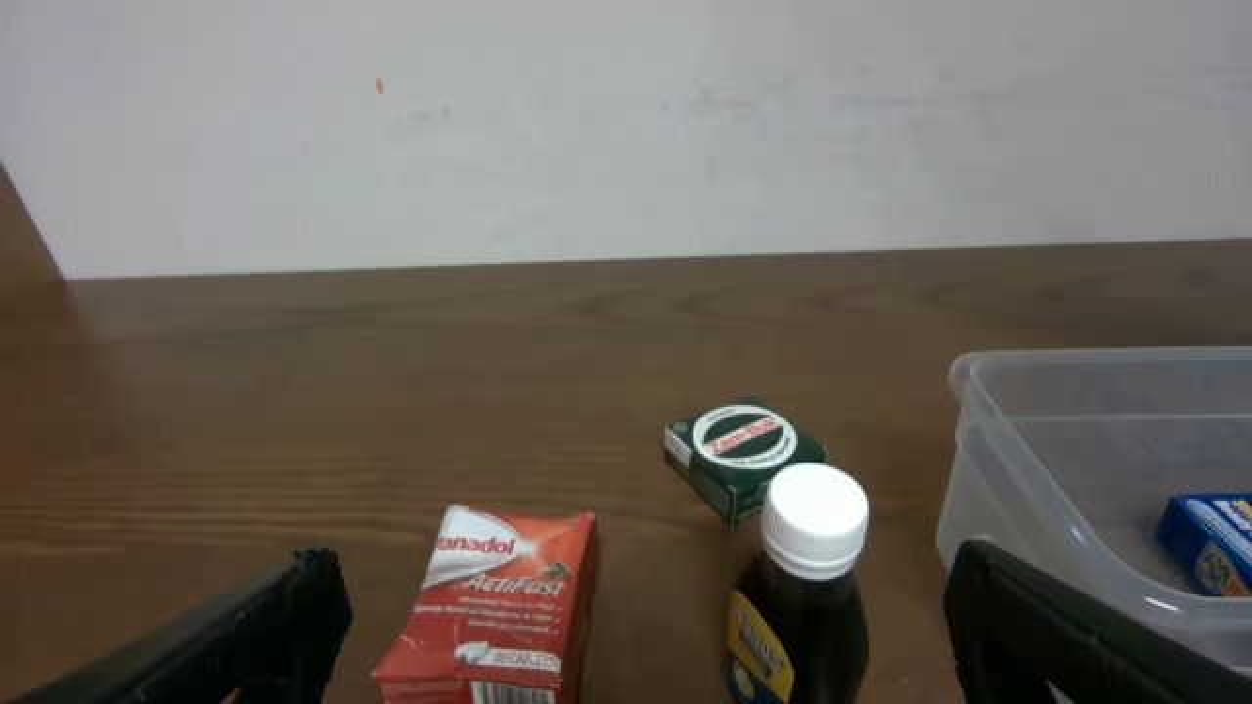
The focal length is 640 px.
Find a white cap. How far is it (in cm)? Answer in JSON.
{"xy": [814, 517], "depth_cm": 18.1}
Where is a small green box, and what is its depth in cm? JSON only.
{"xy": [732, 446], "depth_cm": 34.1}
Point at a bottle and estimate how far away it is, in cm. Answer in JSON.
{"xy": [797, 638], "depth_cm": 19.7}
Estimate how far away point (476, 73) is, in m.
0.548
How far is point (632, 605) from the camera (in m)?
0.289
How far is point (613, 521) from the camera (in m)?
0.335
